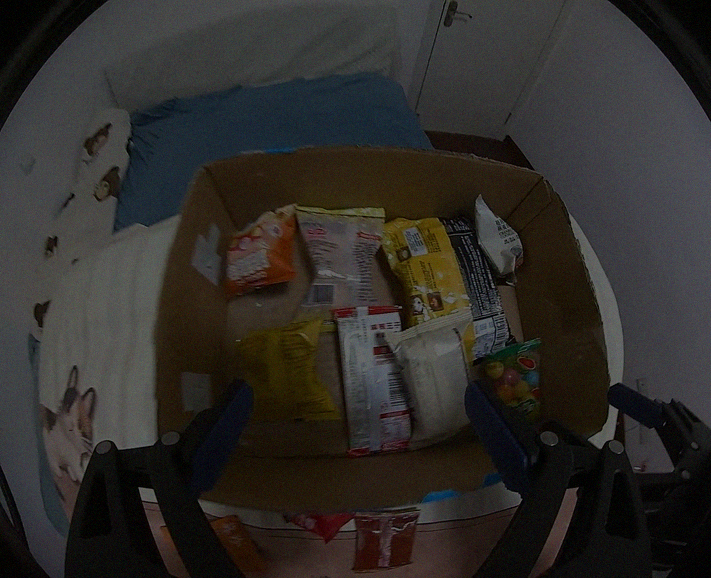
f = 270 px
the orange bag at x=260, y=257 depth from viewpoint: 8.4 inches.
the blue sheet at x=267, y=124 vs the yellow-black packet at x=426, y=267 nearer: The yellow-black packet.
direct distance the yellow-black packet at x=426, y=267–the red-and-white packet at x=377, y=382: 4.3 inches.
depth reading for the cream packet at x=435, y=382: 7.7 inches.
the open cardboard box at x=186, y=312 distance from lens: 7.0 inches.
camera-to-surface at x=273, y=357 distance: 8.2 inches.
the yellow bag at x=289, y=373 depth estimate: 8.2 inches.
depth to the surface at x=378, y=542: 7.8 inches.
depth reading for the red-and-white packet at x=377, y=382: 8.9 inches.
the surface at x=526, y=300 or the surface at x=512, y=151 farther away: The surface at x=512, y=151.
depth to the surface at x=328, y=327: 9.5 inches.
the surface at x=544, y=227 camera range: 8.4 inches.
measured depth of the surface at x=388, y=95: 36.6 inches.
